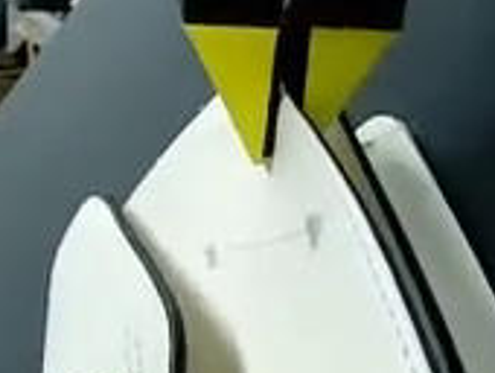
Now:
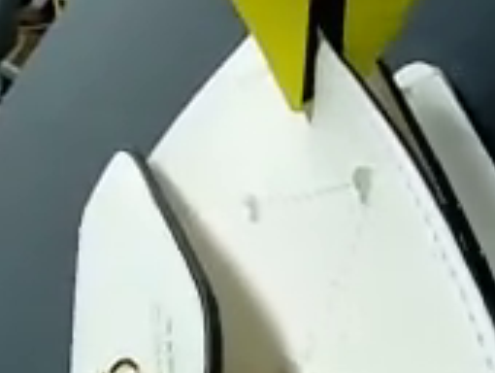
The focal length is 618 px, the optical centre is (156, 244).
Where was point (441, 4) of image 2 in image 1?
[402, 62]
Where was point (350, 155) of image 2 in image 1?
[305, 205]
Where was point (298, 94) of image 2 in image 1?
[259, 148]
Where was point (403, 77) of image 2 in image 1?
[365, 131]
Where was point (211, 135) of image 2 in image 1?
[179, 185]
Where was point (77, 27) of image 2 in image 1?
[50, 75]
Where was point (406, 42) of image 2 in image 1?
[368, 97]
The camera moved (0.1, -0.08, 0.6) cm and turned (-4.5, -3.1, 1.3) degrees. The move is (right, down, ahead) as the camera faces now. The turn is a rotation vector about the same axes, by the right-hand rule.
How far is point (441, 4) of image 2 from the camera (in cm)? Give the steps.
Same point in image 1: (402, 62)
Lens distortion: too large to triangulate
Depth ≈ 18.8 cm
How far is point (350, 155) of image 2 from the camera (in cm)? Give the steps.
Same point in image 1: (305, 205)
Lens distortion: too large to triangulate
Depth ≈ 12.2 cm
